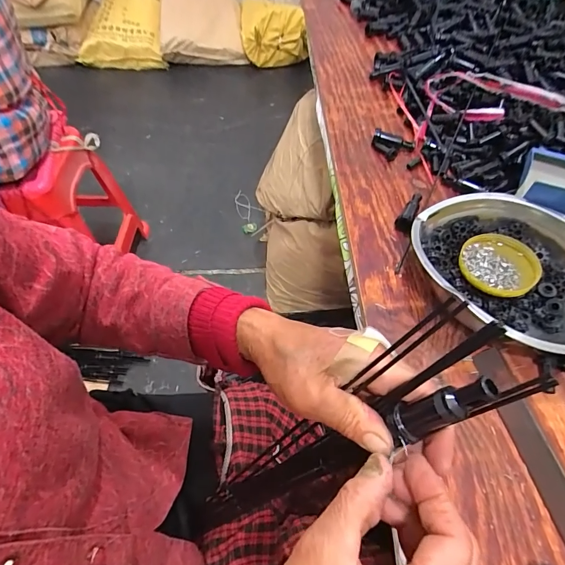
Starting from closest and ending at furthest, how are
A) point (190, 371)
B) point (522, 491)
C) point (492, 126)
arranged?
point (522, 491)
point (492, 126)
point (190, 371)

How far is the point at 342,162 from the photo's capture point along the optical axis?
0.585 metres

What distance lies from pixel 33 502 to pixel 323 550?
0.484ft

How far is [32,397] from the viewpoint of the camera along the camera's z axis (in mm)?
195

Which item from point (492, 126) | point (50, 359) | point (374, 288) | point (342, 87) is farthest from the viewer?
point (342, 87)

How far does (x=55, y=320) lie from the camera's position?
294mm

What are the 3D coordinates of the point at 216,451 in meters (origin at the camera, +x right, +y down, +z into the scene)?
(-0.086, 0.221, 0.489)

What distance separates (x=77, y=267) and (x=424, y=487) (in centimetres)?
28.7

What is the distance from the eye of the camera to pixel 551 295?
42.8 centimetres

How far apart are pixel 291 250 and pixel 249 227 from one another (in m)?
0.462

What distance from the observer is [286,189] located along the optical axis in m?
1.056

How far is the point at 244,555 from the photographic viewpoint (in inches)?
16.11

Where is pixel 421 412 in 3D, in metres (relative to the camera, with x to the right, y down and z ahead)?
(0.080, 0.075, 0.215)

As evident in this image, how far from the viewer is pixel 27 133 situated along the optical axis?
2.841ft

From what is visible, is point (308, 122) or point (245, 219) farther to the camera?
point (245, 219)

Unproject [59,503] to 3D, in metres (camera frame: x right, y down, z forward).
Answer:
(-0.126, 0.125, 0.211)

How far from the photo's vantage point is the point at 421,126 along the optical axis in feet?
2.049

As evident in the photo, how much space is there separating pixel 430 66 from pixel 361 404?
70.1 cm

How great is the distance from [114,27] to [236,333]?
2.789 metres

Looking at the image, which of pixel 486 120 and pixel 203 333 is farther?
pixel 486 120

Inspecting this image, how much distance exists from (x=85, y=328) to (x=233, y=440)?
0.851ft

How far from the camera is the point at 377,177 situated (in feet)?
1.873
